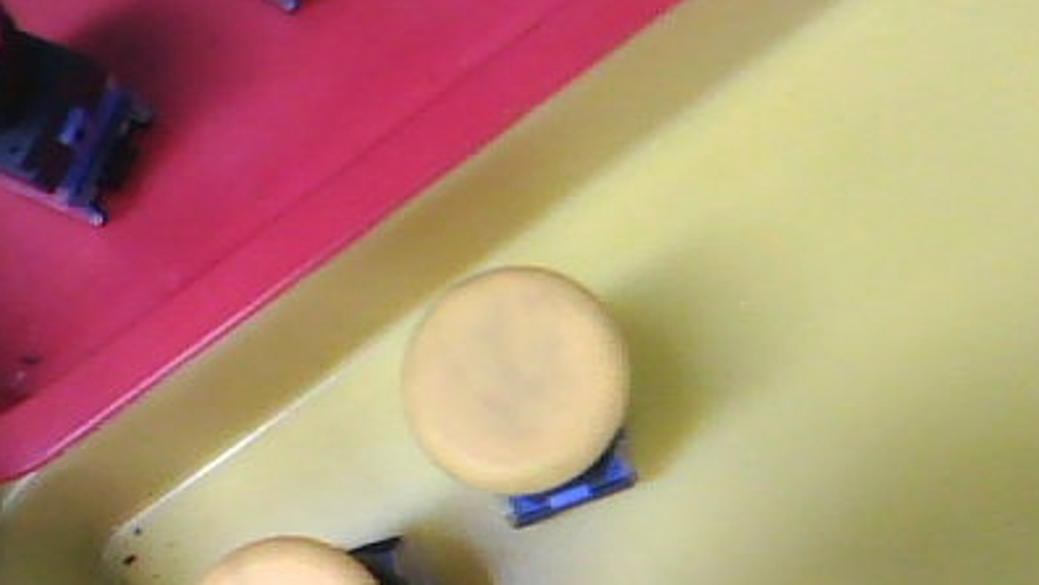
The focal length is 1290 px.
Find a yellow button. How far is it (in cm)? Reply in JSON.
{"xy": [515, 379], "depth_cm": 21.4}
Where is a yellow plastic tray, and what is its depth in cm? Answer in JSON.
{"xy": [945, 213], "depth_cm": 28.3}
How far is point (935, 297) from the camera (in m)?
0.281
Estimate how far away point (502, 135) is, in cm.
26.7
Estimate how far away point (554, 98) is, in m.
0.267
